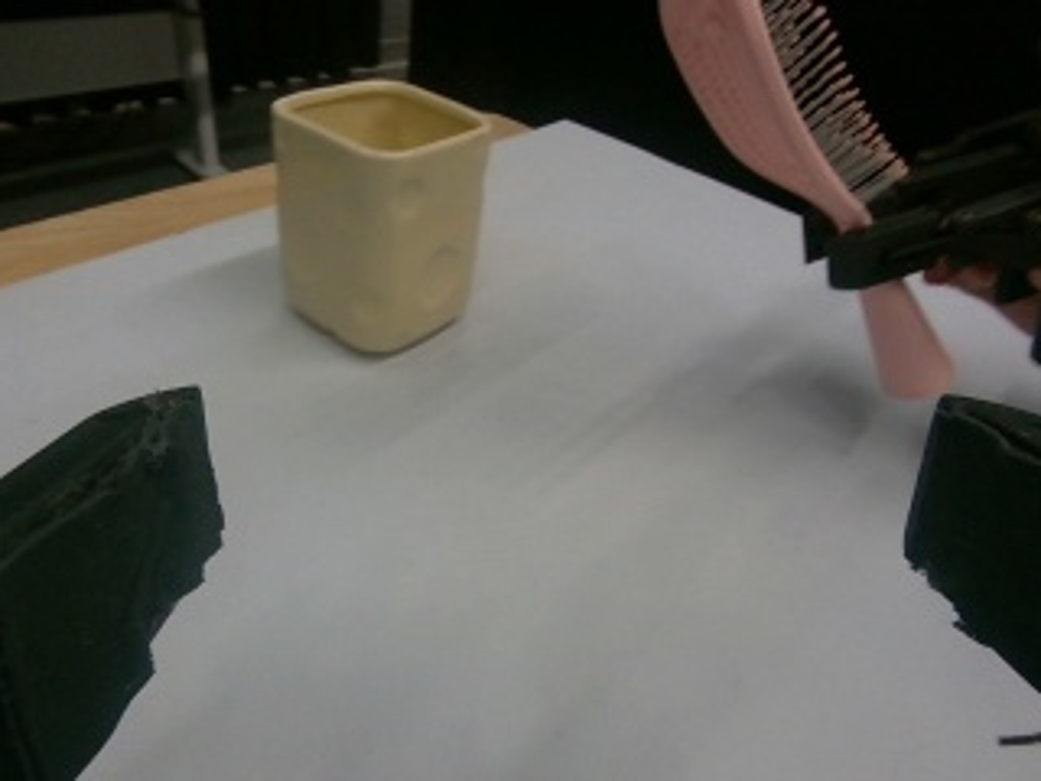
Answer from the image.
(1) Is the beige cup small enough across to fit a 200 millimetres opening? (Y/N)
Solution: Y
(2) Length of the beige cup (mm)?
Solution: 137 millimetres
